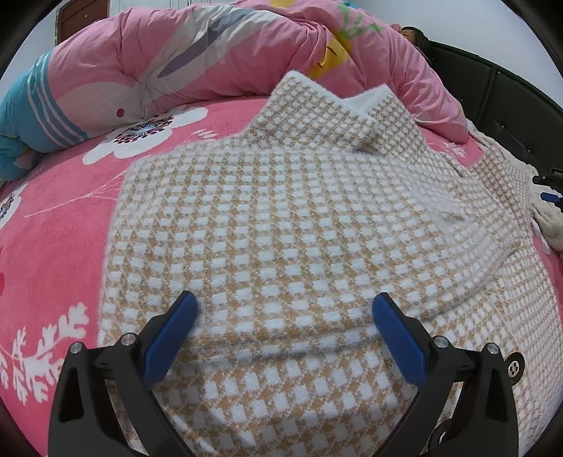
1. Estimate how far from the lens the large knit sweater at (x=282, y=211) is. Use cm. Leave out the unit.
14.6
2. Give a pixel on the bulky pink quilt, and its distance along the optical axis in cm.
(x=176, y=70), 29.8 cm
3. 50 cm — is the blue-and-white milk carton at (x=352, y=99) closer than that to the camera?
no blue-and-white milk carton in view
